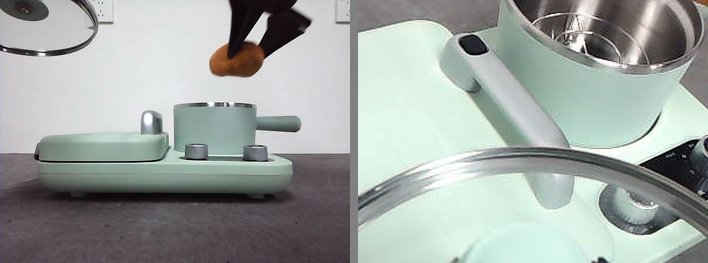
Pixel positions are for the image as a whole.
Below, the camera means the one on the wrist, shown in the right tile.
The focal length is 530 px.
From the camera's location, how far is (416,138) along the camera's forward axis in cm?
35.3

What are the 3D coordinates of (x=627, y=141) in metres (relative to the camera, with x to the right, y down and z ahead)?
(0.076, 0.008, 0.426)

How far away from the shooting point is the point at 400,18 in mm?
569

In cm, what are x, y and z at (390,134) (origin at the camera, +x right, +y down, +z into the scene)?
(-9.5, 0.2, 35.1)

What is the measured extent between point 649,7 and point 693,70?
0.178 metres

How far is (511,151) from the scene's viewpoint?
192mm

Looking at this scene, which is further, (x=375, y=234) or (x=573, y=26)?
(x=573, y=26)

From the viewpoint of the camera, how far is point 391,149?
13.47 inches

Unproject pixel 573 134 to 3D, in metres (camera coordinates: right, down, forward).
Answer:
(0.031, 0.002, 0.409)

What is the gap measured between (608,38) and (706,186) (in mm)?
153

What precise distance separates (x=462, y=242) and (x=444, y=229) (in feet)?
0.045

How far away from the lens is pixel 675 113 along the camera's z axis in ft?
1.528

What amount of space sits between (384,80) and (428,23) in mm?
79

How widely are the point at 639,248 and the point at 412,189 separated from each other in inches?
8.46

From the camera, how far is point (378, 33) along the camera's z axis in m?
0.418

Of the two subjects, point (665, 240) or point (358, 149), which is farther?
point (665, 240)

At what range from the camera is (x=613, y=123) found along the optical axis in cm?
40.2

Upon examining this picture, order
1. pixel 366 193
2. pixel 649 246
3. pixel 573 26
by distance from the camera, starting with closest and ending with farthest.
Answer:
1. pixel 366 193
2. pixel 649 246
3. pixel 573 26

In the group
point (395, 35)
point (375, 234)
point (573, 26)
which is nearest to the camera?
point (375, 234)

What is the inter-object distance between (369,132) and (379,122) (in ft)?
0.036

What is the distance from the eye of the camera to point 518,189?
1.135 ft

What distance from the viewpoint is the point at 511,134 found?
36.5 cm

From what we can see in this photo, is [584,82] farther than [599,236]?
Yes
